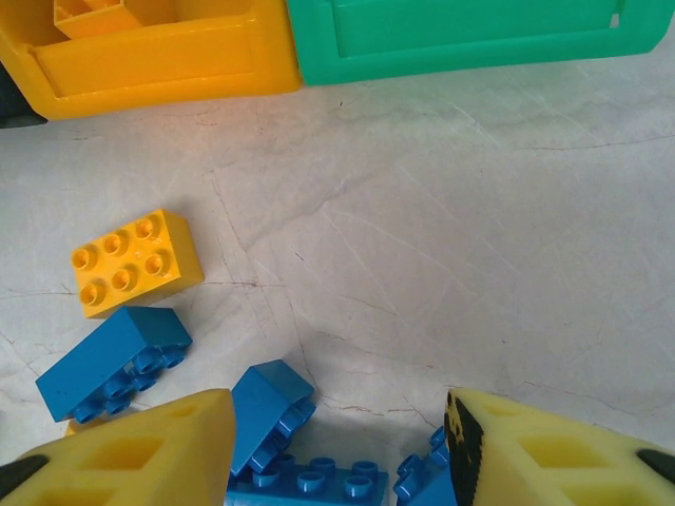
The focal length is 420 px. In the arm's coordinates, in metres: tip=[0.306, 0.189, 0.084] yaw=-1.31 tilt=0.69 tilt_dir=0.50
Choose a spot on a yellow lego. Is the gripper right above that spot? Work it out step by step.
Yellow lego: at (132, 263)
Going straight down, the gripper lands at: (374, 380)
Offset right in the picture ≈ -0.098 m
Offset up in the picture ≈ 0.049 m
Picture right, in the arm's axes = (cos(yaw), sin(yaw)) = (cos(-1.31), sin(-1.31)) = (0.258, -0.966)
Picture up, in the arm's axes = (-sin(yaw), cos(yaw)) = (0.966, 0.258)
Move = offset right · picture right + offset up · picture up = -0.098 · (0.258, -0.966) + 0.049 · (0.966, 0.258) = (0.022, 0.107) m
Target = tip + move = (0.306, 0.189) + (0.022, 0.107) = (0.328, 0.296) m
Length of the move = √(0.022² + 0.107²) = 0.109 m
Lined up (within 0.02 m)? 0.109 ≥ 0.02, so no
